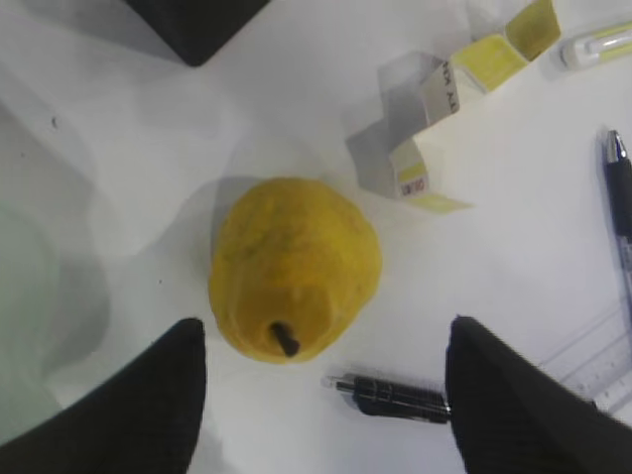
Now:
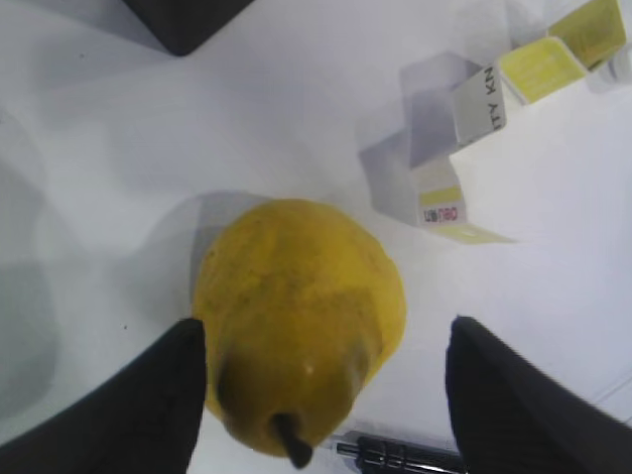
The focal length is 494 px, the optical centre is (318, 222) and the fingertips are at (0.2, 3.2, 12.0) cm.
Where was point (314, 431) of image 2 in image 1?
[303, 337]
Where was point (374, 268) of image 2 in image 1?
[353, 227]
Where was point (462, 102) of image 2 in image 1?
[429, 93]
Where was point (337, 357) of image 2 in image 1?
[319, 287]
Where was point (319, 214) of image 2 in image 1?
[307, 186]
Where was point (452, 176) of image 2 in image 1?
[417, 154]
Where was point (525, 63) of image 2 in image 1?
[479, 57]
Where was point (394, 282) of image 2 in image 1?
[370, 238]
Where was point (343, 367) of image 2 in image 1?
[325, 296]
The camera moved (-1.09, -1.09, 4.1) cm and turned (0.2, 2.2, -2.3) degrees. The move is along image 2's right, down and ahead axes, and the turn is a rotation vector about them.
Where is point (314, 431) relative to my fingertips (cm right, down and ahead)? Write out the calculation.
Match in image 1: (303, 337)
Lens distortion: small
Without the rotation = (303, 337) rotated by (-0.2, -2.2, 2.3) degrees = (279, 338)
Shift in y = 338 - 431 = -93 px
Pixels from centre = 338 - 222 = 116 px
Depth = (focal length * move down - pixels from centre * move ahead) / shift = (494 * (-1.09) - 116 * 4.1) / (-93) = (-538.46 - 475.6) / (-93) = -1014.06 / (-93) = 10.9 cm
Right of the camera = (x - centre x) * depth / focal length = (314 - 318) * 10.9 / 494 = -0.1 cm
Down from the camera = (y - centre y) * depth / focal length = (431 - 222) * 10.9 / 494 = 4.6 cm
Offset = (right, down, depth) - fingertips = (-0.1, 4.6, 10.9) - (0.2, 3.2, 12.0) = (-0.3, 1.4, -1.1) cm
Between the fingers? yes
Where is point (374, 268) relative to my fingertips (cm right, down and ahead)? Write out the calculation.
Match in image 1: (353, 227)
Lens distortion: small
Without the rotation = (353, 227) rotated by (-0.2, -2.2, 2.3) degrees = (334, 230)
Shift in x = 334 - 374 = -40 px
Pixels from centre = 334 - 318 = 16 px
Depth = (focal length * move right - pixels from centre * move ahead) / shift = (494 * (-1.09) - 16 * 4.1) / (-40) = (-538.46 - 65.6) / (-40) = -604.06 / (-40) = 15.1 cm
Right of the camera = (x - centre x) * depth / focal length = (374 - 318) * 15.1 / 494 = 1.7 cm
Down from the camera = (y - centre y) * depth / focal length = (268 - 222) * 15.1 / 494 = 1.4 cm
Offset = (right, down, depth) - fingertips = (1.7, 1.4, 15.1) - (0.2, 3.2, 12.0) = (1.5, -1.8, 3.1) cm
Between the fingers? no
